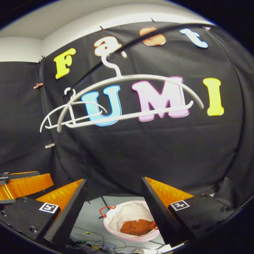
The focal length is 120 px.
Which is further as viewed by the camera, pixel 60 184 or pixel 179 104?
pixel 60 184

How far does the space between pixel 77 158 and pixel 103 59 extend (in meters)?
1.028

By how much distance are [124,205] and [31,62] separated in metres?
1.685

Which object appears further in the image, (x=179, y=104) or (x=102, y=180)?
(x=102, y=180)

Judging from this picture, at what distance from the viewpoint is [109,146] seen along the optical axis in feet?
2.801

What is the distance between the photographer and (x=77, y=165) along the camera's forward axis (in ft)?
3.246

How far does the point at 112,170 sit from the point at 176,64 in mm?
1081

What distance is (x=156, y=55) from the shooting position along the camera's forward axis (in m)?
0.612

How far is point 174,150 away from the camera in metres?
0.742

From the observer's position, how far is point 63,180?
0.933 metres

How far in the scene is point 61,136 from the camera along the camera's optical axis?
91.3 centimetres

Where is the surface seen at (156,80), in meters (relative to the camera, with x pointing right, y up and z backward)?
(0.200, 0.342, -0.669)

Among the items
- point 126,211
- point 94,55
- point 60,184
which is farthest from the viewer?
point 60,184

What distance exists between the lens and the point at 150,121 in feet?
2.425

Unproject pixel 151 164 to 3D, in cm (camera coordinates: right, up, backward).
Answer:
(19.9, -32.8, -81.1)

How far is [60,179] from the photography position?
90.6 centimetres

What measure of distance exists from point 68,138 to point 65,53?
928mm

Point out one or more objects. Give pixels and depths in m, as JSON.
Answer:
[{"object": "hamper", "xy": [129, 211], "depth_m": 0.550}]
